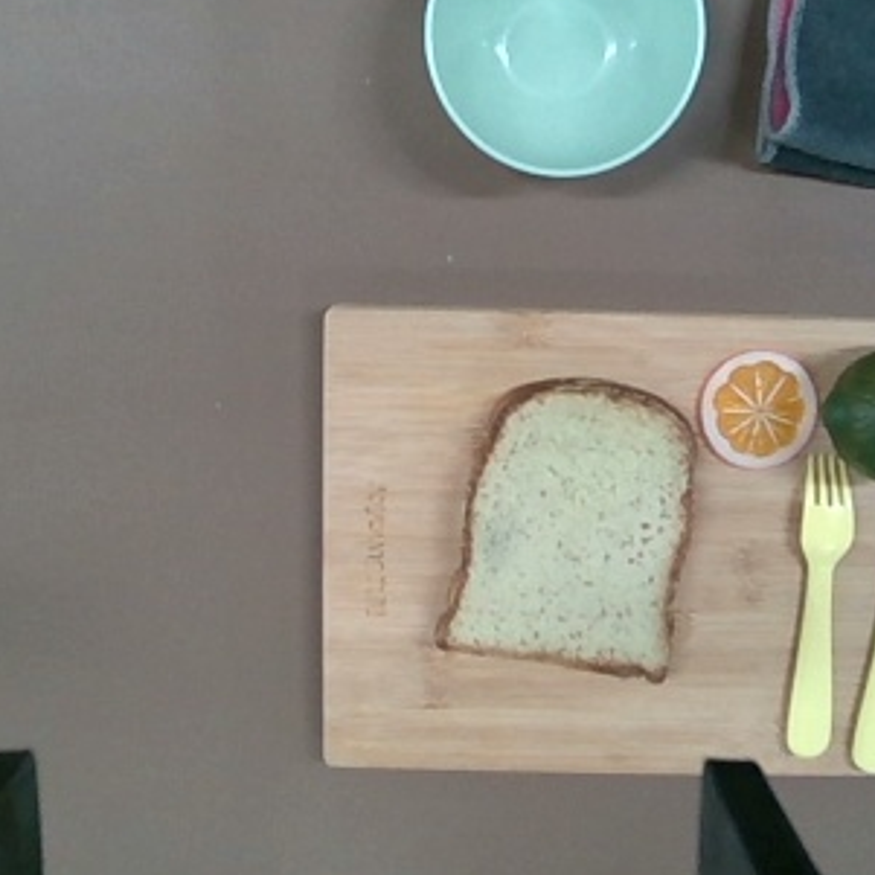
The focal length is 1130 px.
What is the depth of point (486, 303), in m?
0.55
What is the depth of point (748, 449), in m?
0.55
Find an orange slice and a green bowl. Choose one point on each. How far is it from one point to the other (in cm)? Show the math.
Orange slice: pixel (760, 393), depth ≈ 54.3 cm
Green bowl: pixel (568, 10), depth ≈ 51.4 cm
Difference across the image ≈ 20.0 cm
Depth difference = 54.3 - 51.4 = 2.9 cm
Distance = sqrt(difference across the image^2 + depth difference^2) = sqrt(20.0^2 + 2.9^2) = 20.2 cm
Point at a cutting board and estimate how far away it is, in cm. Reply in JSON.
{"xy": [420, 379], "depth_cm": 54.5}
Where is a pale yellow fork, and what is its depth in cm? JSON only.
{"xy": [827, 486], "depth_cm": 54.9}
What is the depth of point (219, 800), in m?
0.59
